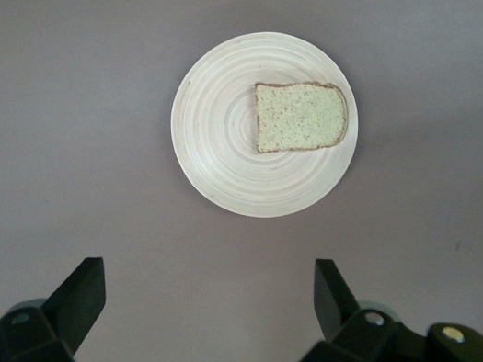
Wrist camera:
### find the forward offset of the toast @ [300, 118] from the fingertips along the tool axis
41.2 cm more.

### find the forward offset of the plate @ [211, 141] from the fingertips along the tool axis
44.1 cm more.

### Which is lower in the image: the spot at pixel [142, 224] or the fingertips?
The fingertips are lower in the image.

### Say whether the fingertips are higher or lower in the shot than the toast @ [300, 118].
The fingertips are lower in the shot.

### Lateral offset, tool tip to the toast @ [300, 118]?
About 11.8 cm to the right.

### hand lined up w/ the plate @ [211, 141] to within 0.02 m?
No.

